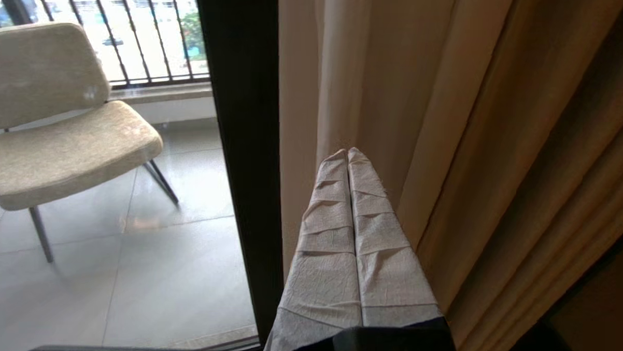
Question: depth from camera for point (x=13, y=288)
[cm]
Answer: About 141 cm.

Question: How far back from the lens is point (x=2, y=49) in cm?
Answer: About 144 cm.

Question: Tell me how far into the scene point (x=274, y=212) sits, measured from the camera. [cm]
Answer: About 75 cm.

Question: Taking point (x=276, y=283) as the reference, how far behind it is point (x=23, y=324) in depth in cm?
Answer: About 40 cm.

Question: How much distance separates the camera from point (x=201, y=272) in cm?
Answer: About 147 cm.

